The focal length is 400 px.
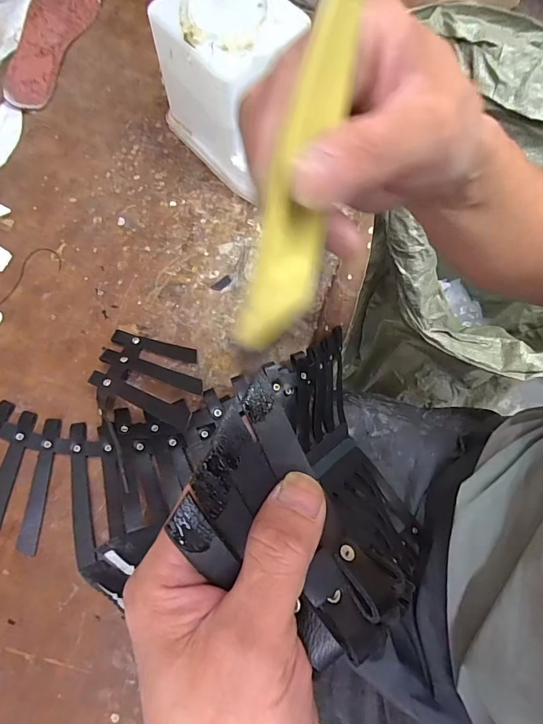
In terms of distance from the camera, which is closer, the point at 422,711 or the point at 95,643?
the point at 95,643

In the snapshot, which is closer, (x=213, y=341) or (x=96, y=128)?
(x=213, y=341)

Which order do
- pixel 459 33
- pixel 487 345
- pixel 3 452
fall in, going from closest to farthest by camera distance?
pixel 3 452
pixel 459 33
pixel 487 345

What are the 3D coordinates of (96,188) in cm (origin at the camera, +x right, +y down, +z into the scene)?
(-18.6, -18.3, 42.6)

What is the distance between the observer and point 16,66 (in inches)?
18.29

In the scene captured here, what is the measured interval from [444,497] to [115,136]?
1.724 feet

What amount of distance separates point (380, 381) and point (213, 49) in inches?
23.55

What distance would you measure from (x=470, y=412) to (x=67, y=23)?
2.278 feet

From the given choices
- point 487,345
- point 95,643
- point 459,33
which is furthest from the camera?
point 487,345

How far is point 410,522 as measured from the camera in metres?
0.410

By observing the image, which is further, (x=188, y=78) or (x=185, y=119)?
(x=185, y=119)

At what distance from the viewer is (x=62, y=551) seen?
1.048ft

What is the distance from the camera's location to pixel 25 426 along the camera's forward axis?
34.6 centimetres

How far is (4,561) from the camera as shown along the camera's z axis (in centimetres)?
31.9

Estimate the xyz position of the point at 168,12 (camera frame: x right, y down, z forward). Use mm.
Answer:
(-86, -290, 338)

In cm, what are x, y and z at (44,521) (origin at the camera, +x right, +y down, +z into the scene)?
(-18.9, 13.3, 32.7)

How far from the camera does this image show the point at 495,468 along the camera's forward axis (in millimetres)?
321

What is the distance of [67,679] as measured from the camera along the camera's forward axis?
29.5cm

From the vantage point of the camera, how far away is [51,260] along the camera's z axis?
1.316 ft

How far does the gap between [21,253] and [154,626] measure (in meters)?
0.401

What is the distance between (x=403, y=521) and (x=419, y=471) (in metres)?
0.055

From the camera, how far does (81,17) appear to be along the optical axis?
0.500 m

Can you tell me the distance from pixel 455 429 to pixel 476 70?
406 mm
